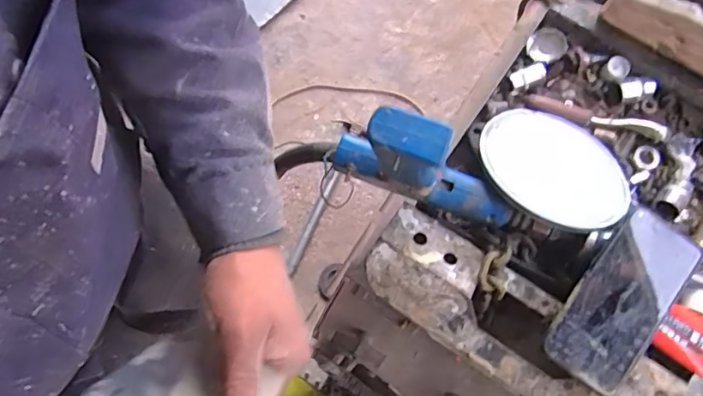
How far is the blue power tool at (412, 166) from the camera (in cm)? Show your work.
Edges: (336, 146), (512, 212)
True size parallel to the image plane ≈ 16.0 cm
Size in the image = √((512 − 336)² + (212 − 146)²) = 188 px
Focal length ≈ 550 px
Depth = focal length × true size ÷ size in the image = 550 × 16.0 ÷ 188 = 46.8 cm
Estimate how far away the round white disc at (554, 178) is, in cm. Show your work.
Edges: (481, 132), (630, 206)
True size parallel to the image plane ≈ 16.3 cm
Size in the image = √((630 − 481)² + (206 − 132)²) = 166 px
Depth = focal length × true size ÷ size in the image = 550 × 16.3 ÷ 166 = 54.0 cm
